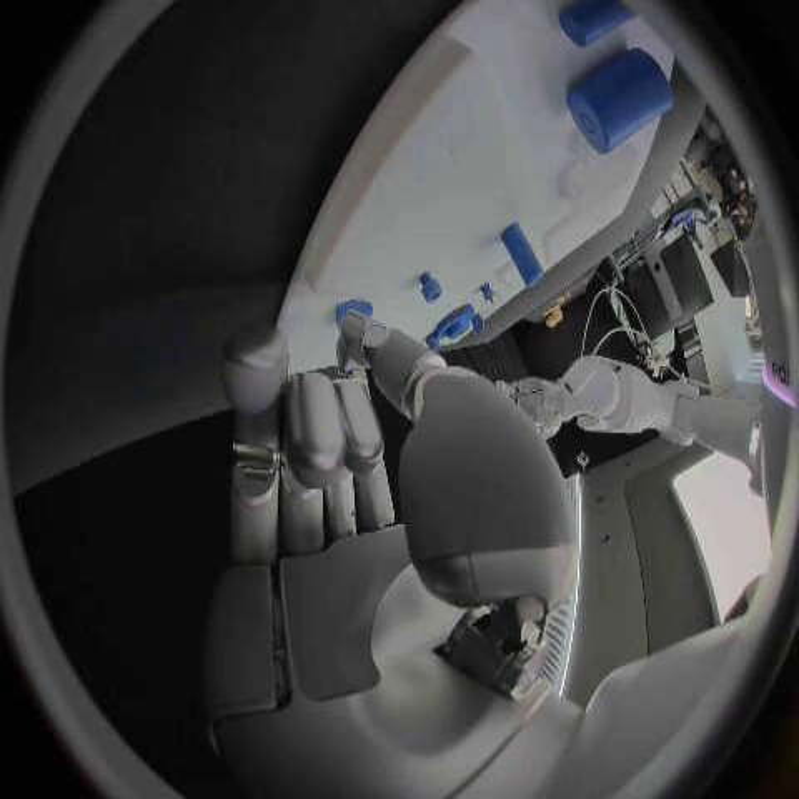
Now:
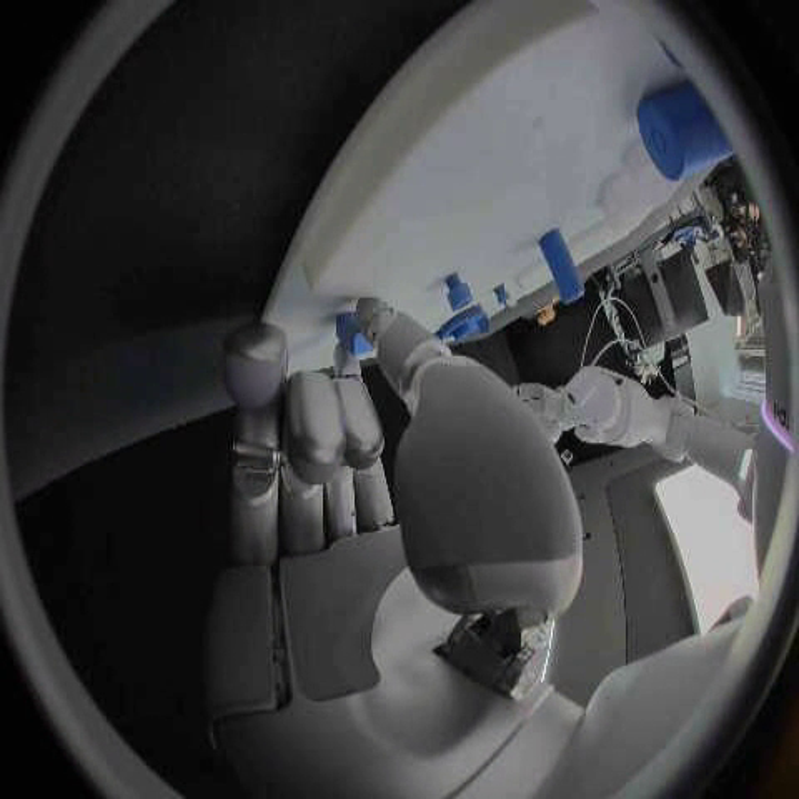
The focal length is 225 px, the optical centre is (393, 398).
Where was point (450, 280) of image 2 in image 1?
[423, 277]
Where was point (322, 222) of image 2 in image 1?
[318, 243]
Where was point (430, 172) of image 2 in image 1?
[383, 203]
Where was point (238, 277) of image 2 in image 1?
[261, 285]
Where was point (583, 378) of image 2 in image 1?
[580, 368]
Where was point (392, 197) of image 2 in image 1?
[360, 223]
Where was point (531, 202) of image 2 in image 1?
[478, 205]
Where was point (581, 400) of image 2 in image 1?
[578, 389]
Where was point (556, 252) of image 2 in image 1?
[518, 243]
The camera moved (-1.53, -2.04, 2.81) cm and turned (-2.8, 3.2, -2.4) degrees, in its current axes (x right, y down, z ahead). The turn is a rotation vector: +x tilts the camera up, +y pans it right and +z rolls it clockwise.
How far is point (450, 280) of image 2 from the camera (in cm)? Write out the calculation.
In image 1: (423, 277)
Lens distortion: too large to triangulate
Estimated depth ≈ 12.1 cm
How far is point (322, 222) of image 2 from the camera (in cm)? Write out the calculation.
In image 1: (318, 243)
Lens distortion: too large to triangulate
Estimated depth ≈ 6.2 cm
